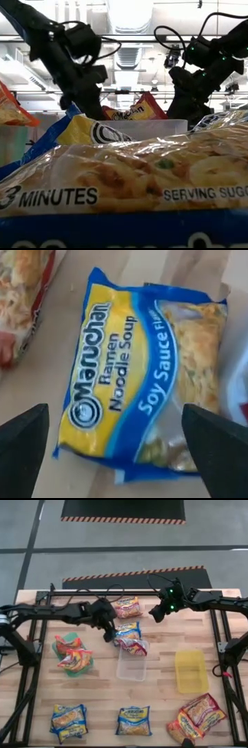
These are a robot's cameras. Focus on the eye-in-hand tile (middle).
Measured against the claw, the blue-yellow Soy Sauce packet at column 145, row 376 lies right.
